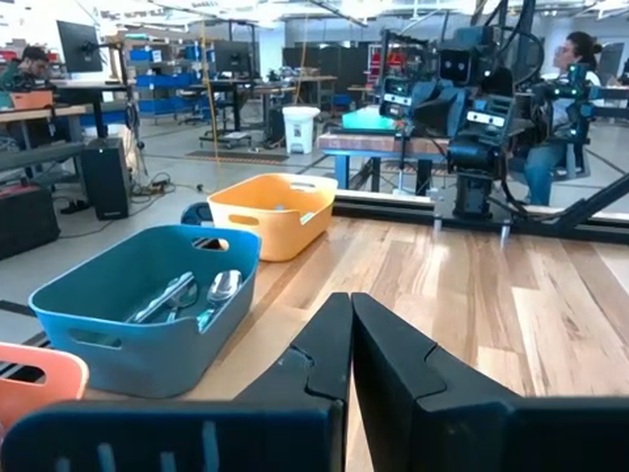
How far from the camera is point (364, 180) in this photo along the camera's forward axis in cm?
265.1

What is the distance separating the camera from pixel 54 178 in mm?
3622

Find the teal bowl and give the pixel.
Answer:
(140, 321)

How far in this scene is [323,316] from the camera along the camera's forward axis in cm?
8.8

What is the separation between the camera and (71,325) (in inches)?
12.37

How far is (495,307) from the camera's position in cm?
47.8

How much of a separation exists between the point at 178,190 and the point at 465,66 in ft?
12.284

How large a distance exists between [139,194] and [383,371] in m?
4.252

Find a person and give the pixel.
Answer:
[577, 50]

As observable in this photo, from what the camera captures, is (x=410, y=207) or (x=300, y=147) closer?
(x=410, y=207)

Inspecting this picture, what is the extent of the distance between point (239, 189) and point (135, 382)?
1.288ft

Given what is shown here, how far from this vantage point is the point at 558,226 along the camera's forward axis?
2.218ft

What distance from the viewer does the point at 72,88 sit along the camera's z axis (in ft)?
11.584

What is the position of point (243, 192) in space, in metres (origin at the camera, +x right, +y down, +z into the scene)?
(-0.115, -0.071, 0.685)

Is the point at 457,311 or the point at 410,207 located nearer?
the point at 457,311

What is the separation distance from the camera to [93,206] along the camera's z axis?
134.52 inches

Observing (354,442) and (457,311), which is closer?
(354,442)

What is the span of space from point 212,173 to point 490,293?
4284 millimetres

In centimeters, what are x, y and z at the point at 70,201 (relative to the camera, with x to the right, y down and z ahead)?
(-206.2, -29.3, 355.7)
